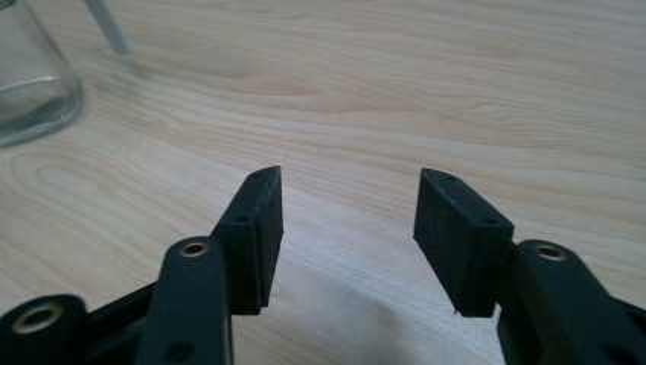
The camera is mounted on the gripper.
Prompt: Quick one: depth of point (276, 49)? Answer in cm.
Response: It's about 26.3 cm away.

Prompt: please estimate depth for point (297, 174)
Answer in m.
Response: About 0.176 m from the camera.

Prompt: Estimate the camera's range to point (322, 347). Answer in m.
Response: Roughly 0.122 m.

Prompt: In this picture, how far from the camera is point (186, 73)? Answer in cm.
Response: Maybe 24.2 cm.

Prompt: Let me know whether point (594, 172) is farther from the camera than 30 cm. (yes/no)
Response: No.

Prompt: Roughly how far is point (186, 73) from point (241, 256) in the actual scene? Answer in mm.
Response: Around 211 mm, point to point.

